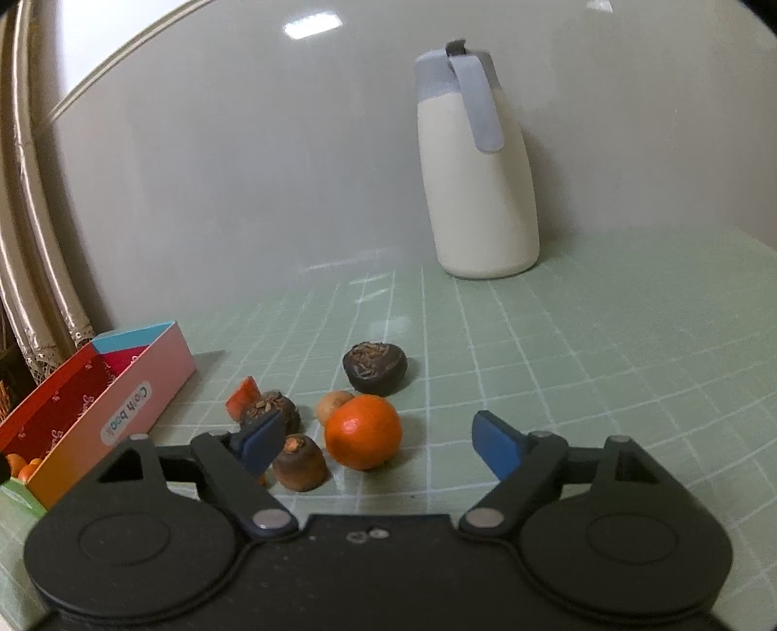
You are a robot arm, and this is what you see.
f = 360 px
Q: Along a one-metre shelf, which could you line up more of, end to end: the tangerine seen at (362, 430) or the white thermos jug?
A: The tangerine.
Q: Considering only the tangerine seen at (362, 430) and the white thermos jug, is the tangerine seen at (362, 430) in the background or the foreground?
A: The foreground.
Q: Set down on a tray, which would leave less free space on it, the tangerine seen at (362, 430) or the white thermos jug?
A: The white thermos jug.
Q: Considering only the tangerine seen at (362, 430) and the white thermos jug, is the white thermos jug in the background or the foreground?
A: The background.
